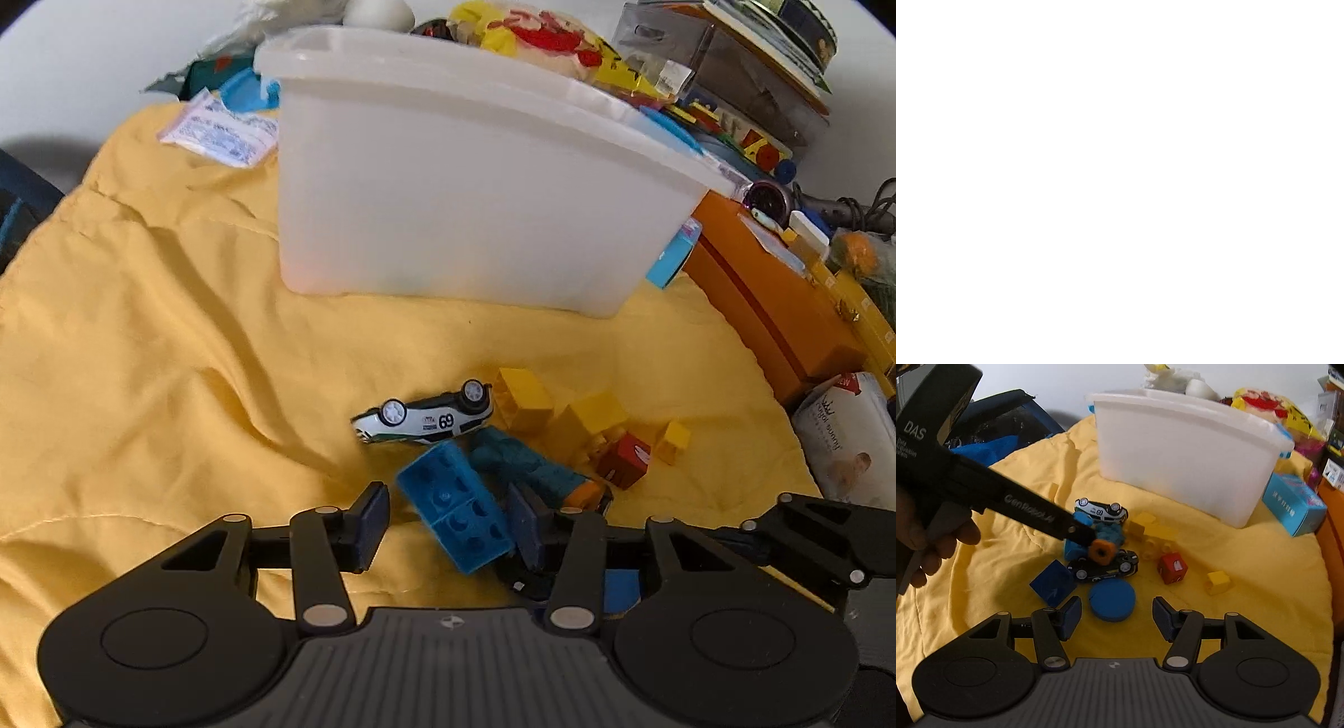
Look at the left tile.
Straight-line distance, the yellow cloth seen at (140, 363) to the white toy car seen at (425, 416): 0.14 m.
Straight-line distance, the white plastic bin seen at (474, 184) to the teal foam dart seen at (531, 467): 0.13 m.
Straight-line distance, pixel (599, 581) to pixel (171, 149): 0.42 m.
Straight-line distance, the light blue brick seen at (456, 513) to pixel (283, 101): 0.18 m.
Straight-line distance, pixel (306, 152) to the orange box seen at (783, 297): 0.40 m.
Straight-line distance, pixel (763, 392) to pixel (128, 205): 0.53 m.
